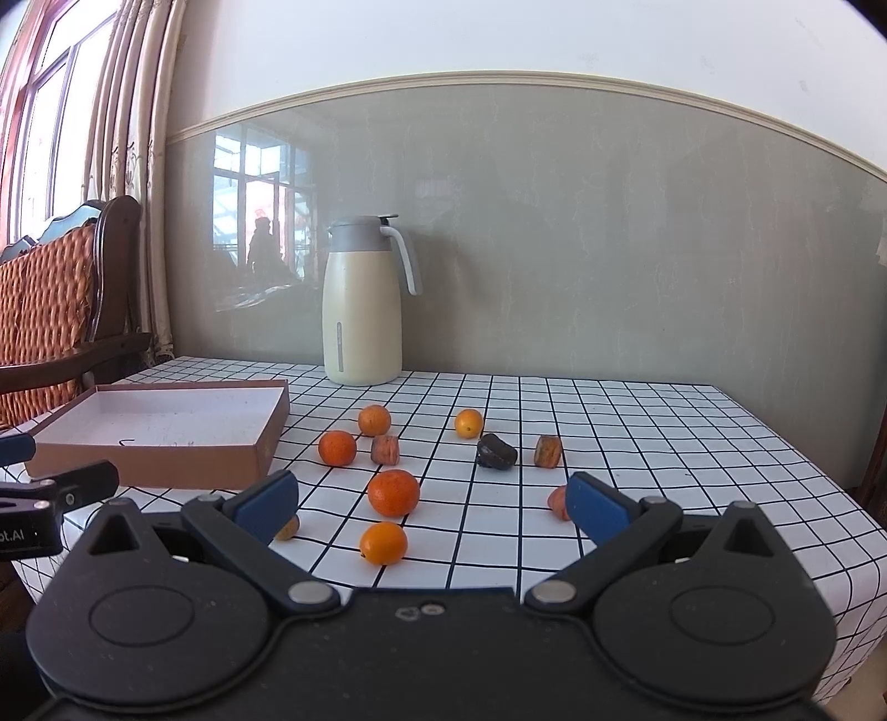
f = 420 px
**With focus locked on the cream thermos jug, does the small orange near x=337, y=446 sit in front of the focus or behind the focus?
[a] in front of the focus
[b] behind the focus**
[a]

**Towing the cream thermos jug and the orange fruit near x=392, y=491 away from the lens together, is the orange fruit near x=392, y=491 the trailing one?
[a] yes
[b] no**
[a]

**Suppose a haze effect is added that grows stronger toward the top of the picture; which of the orange fruit near x=392, y=491 or the cream thermos jug looks hazier?
[a] the orange fruit
[b] the cream thermos jug**
[b]

